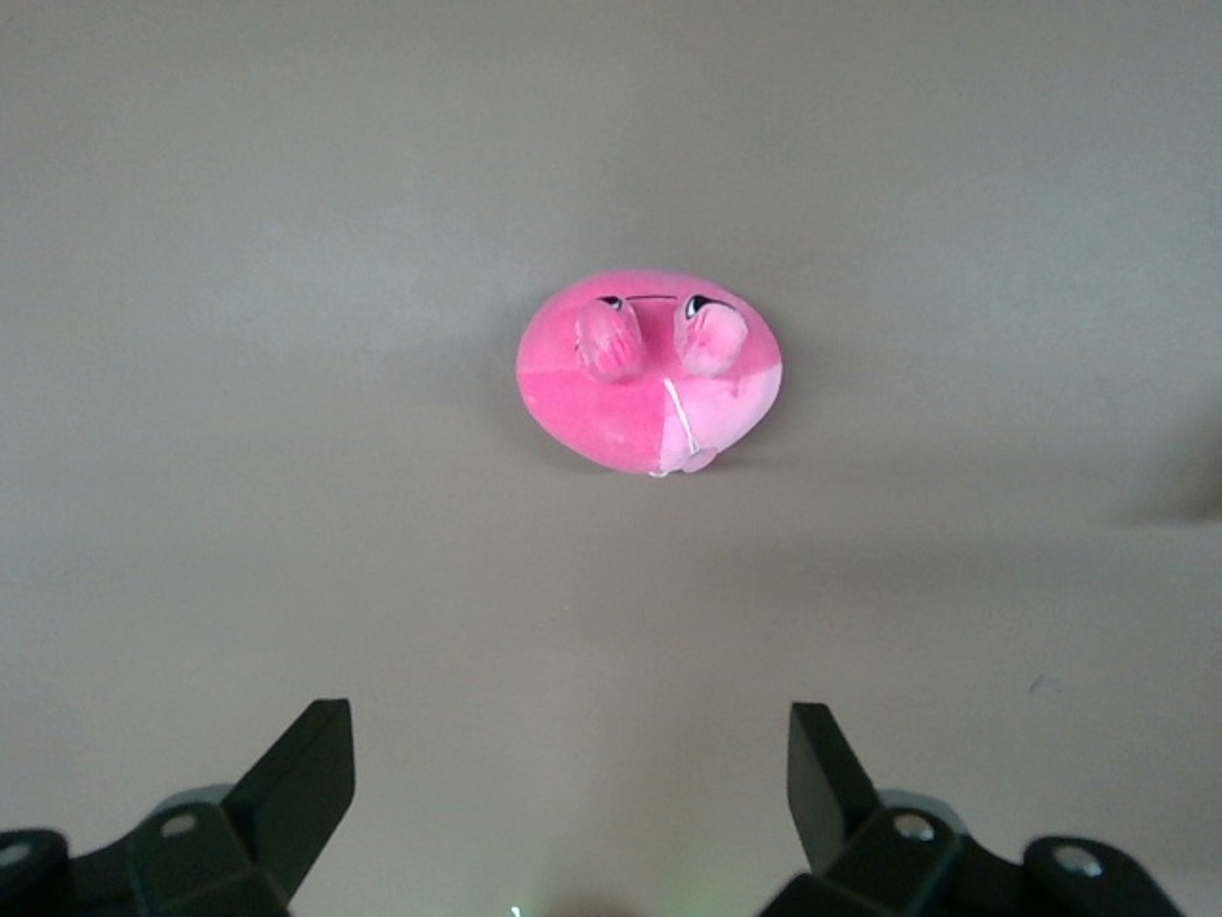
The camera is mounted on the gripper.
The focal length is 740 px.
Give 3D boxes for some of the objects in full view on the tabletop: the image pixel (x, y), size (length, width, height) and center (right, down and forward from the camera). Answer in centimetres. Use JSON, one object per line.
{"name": "pink plush toy", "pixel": [657, 373], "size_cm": [17.0, 13.7, 18.7], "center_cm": [2.3, -5.9, 52.1]}

